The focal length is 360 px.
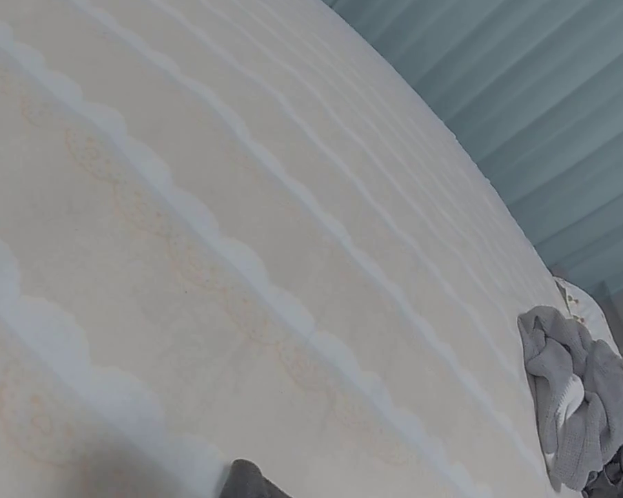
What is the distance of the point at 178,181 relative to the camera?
144 millimetres

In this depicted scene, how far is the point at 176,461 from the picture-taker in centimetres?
8.1

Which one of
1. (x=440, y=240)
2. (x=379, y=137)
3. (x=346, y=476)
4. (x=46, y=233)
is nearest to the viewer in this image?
(x=46, y=233)

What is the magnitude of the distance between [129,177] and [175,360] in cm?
7.4

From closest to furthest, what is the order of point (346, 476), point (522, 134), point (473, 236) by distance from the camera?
point (346, 476) → point (473, 236) → point (522, 134)

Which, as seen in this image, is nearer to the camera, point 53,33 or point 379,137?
point 53,33

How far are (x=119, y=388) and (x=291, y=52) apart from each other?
0.39 m

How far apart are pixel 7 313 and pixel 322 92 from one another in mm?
339

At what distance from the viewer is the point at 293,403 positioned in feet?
0.40

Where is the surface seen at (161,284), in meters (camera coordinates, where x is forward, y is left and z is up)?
(0.111, 0.049, -0.011)

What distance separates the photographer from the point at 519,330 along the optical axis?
413 millimetres

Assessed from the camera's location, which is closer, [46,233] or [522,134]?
[46,233]

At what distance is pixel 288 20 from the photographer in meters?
0.49

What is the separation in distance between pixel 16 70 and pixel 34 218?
85 millimetres

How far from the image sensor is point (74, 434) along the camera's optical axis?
67mm

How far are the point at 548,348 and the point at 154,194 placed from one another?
17.27 inches

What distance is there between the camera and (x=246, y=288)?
0.14m

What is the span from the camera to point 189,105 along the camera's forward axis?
18.4 centimetres

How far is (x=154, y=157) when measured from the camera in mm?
143

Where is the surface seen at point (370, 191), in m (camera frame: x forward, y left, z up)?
(0.282, -0.045, 0.044)

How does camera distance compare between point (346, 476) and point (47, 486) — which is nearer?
point (47, 486)

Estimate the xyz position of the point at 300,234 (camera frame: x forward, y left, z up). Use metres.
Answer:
(0.182, 0.005, 0.007)
